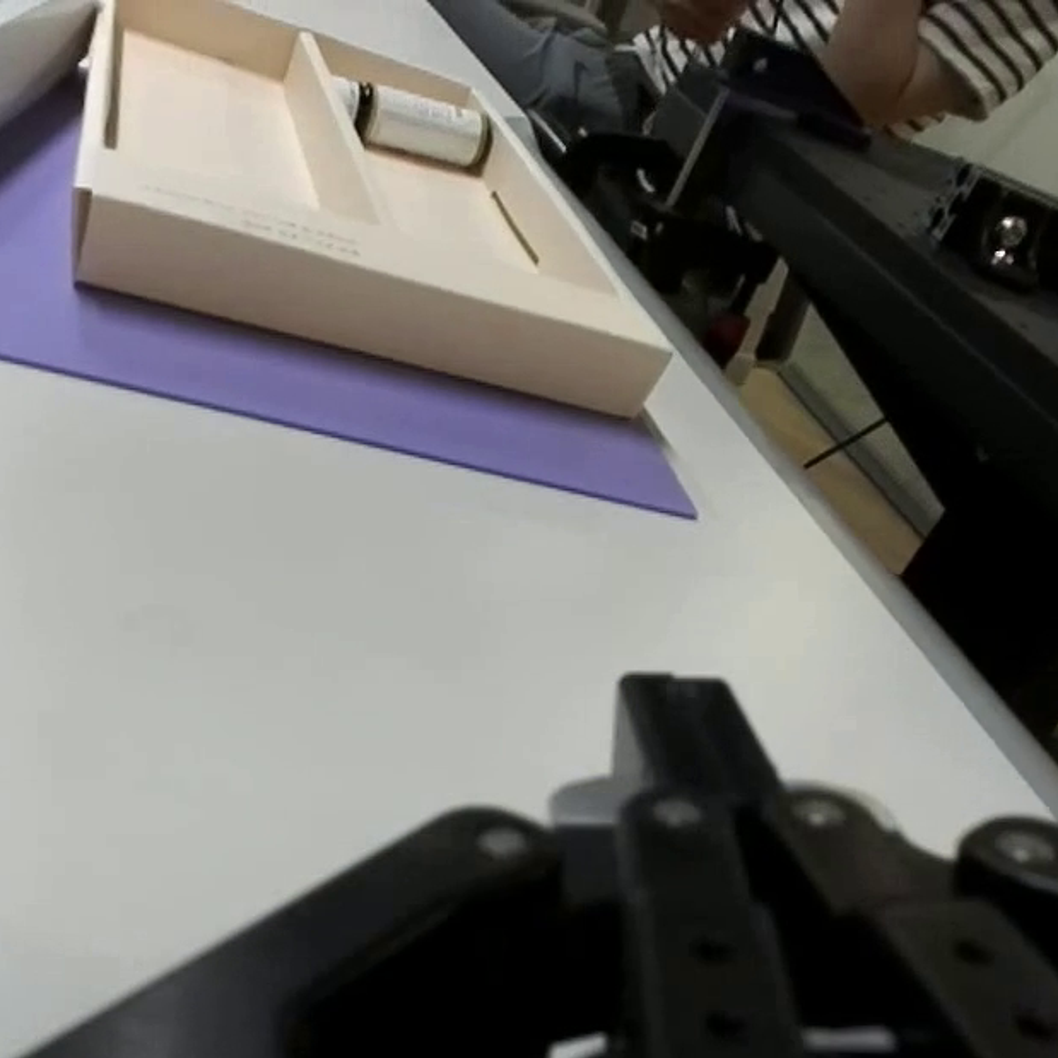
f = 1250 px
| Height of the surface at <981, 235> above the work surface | 7.1 cm. |
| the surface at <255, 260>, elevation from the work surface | 2.3 cm. |
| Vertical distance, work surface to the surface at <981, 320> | 5.4 cm. |
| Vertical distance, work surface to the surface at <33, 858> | 0.0 cm. |
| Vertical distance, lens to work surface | 15.4 cm. |
